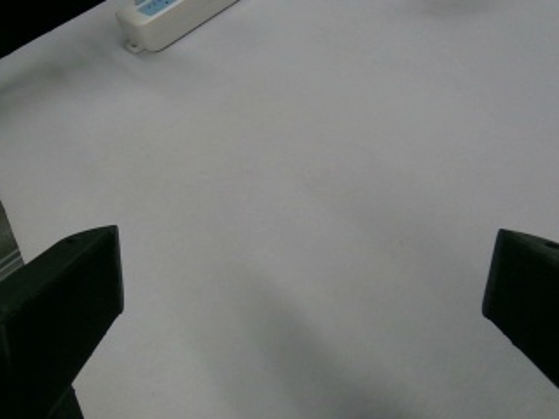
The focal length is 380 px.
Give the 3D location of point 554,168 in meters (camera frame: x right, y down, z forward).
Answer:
(0.123, -0.018, 0.174)

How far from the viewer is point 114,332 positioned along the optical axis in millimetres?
181

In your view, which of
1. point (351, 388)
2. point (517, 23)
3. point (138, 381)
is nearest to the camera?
point (351, 388)

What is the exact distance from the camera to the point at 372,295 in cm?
16.0

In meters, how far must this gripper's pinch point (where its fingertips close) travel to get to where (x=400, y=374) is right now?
0.072

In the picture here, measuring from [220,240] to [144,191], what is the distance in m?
0.074

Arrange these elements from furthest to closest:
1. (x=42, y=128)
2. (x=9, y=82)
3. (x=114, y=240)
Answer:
(x=9, y=82) → (x=42, y=128) → (x=114, y=240)

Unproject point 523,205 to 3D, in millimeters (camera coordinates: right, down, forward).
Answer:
(105, -2, 167)

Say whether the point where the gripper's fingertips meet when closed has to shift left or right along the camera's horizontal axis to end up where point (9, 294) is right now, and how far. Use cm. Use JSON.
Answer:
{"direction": "left", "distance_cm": 5.0}

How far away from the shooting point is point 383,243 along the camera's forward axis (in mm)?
174

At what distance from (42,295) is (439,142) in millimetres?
191

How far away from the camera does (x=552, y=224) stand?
15.9cm

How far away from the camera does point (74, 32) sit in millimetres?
454

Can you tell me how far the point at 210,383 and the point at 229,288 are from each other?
42 mm

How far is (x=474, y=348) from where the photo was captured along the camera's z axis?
0.139 m

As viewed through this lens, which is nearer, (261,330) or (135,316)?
(261,330)

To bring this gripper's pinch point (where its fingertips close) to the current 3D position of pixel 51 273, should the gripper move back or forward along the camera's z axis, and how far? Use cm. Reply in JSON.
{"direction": "back", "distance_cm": 4.3}

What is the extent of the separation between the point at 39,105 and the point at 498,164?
15.12 inches

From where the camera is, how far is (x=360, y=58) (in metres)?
0.263

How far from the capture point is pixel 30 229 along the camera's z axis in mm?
244

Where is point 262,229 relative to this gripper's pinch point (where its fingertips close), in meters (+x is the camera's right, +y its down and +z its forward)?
(-0.013, 0.004, 0.083)

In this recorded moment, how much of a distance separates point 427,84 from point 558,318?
0.191 m

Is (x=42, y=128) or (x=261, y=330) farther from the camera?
(x=42, y=128)

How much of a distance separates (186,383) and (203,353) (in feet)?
0.044

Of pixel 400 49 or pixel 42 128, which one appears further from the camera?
pixel 42 128

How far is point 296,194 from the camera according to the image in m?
0.204

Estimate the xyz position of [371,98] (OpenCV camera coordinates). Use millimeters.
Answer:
(56, -68, 236)
